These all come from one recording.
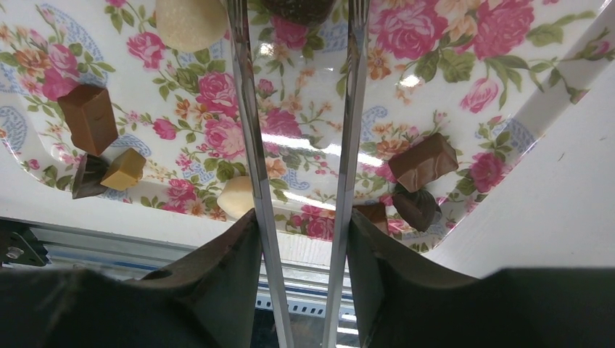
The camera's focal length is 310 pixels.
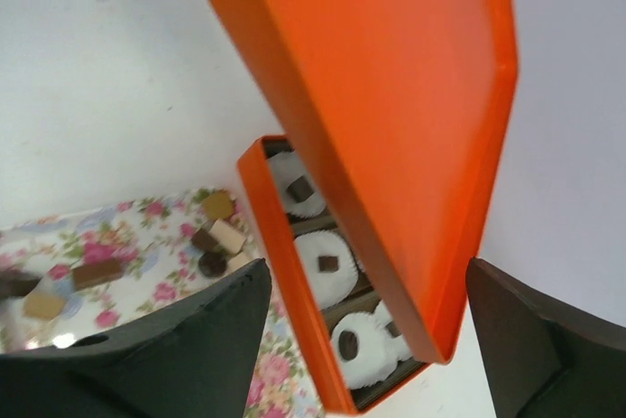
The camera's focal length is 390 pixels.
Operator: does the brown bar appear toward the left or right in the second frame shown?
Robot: left
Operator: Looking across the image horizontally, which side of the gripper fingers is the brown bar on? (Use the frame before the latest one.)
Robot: right
